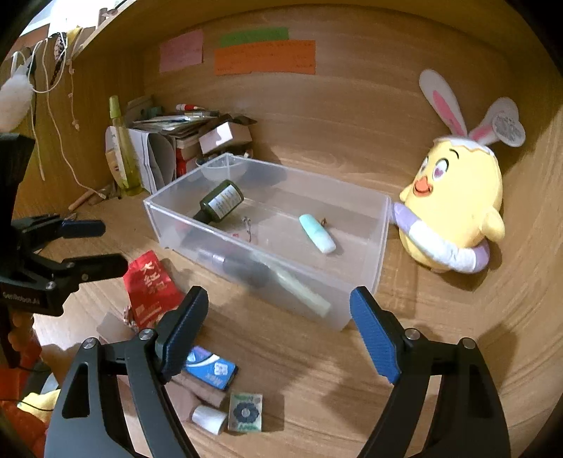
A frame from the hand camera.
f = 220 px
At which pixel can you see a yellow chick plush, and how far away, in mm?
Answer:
(454,208), 173 mm
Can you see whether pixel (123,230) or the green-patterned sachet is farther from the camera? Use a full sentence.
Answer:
Of pixel (123,230) and the green-patterned sachet, the camera is farther from pixel (123,230).
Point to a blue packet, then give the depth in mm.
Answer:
(211,368), 153 mm
